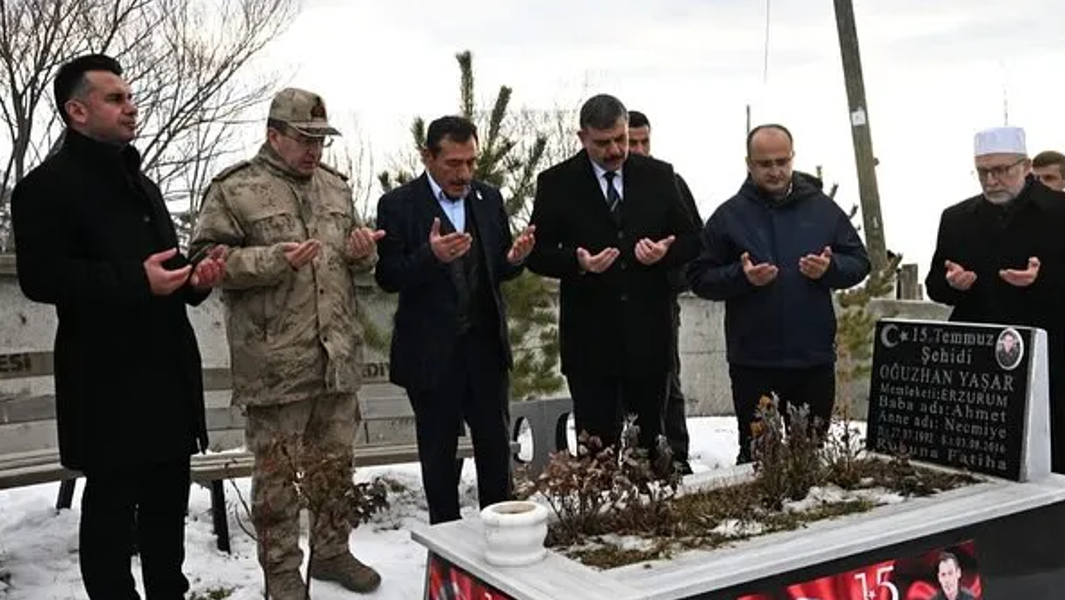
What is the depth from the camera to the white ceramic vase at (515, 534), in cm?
316.6
